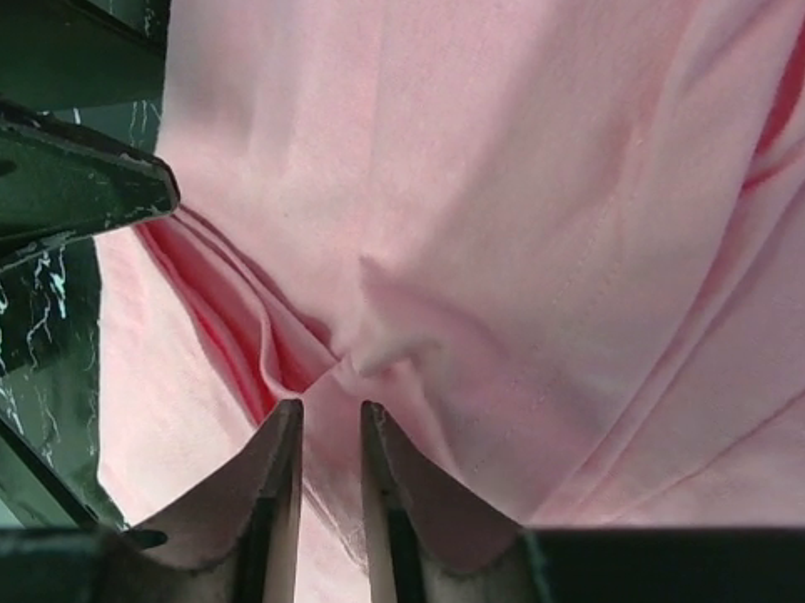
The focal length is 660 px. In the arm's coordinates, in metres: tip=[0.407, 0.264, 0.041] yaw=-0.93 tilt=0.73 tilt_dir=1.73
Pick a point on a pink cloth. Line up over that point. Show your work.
Pink cloth: pixel (521, 174)
Spot straight below the gripper: (368, 378)
Offset right in the picture ≈ 0.029 m
Offset up in the picture ≈ 0.056 m
Picture right, in the arm's axes = (cos(yaw), sin(yaw)) = (cos(-0.93), sin(-0.93)) = (0.598, -0.802)
Picture up, in the arm's axes = (-sin(yaw), cos(yaw)) = (0.802, 0.598)
Move = offset right × picture right + offset up × picture up = 0.029 × (0.598, -0.802) + 0.056 × (0.802, 0.598) = (0.062, 0.010) m
Target = tip + move = (0.407, 0.264) + (0.062, 0.010) = (0.469, 0.274) m
Length of the move = √(0.062² + 0.010²) = 0.063 m
Lined up before moving (within 0.02 m)? 0.063 ≥ 0.02, so no
